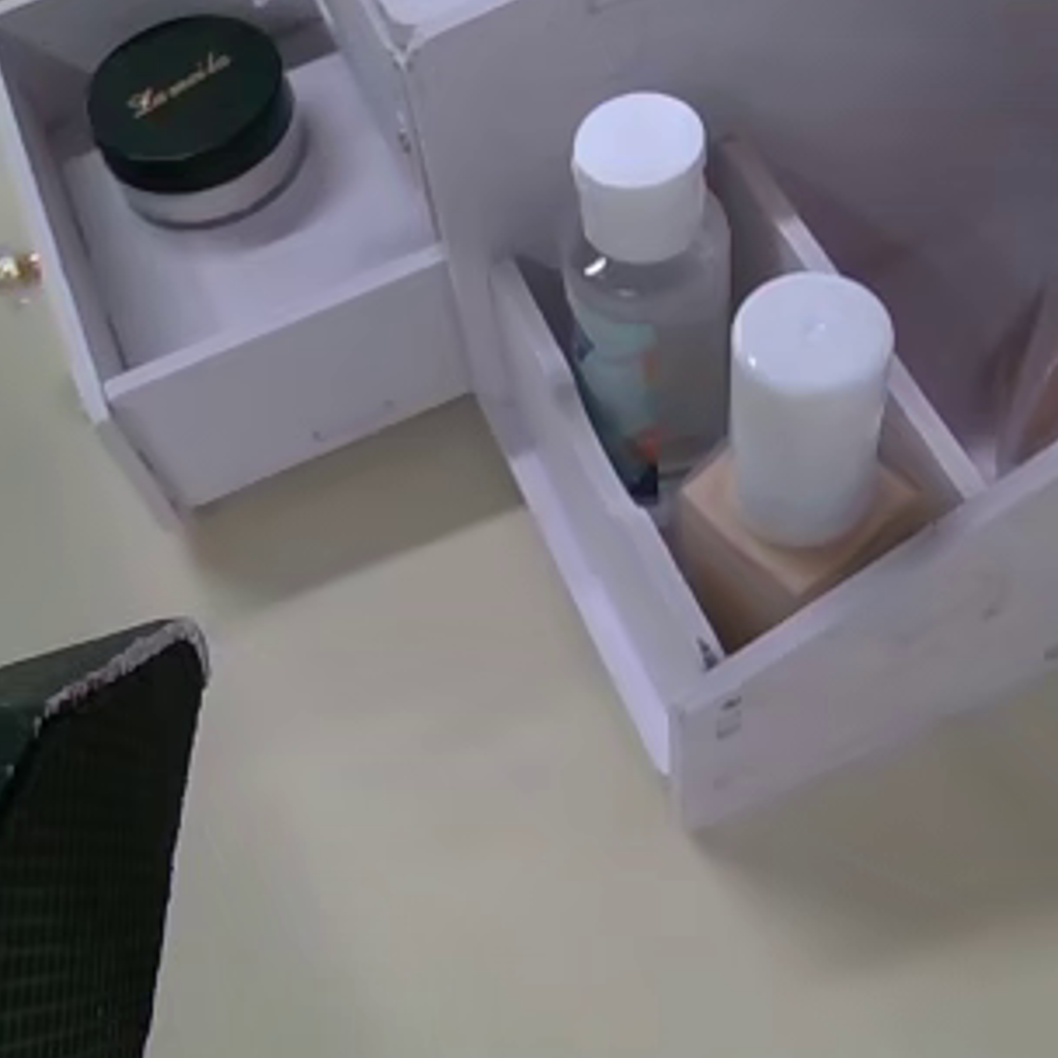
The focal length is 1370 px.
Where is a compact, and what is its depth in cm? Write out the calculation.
Location: (189, 109)
Opposite edges: (163, 24), (229, 222)
Apparent span = √((229 - 163)² + (222 - 24)²) = 209 px
Actual span ≈ 6.0 cm
Distance = focal length · actual span / apparent span = 1370 · 6.0 / 209 = 39.3 cm
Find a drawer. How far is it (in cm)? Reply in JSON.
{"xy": [245, 346], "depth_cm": 31.4}
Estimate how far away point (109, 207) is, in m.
0.393
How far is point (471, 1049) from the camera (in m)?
0.280
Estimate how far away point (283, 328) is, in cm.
31.6
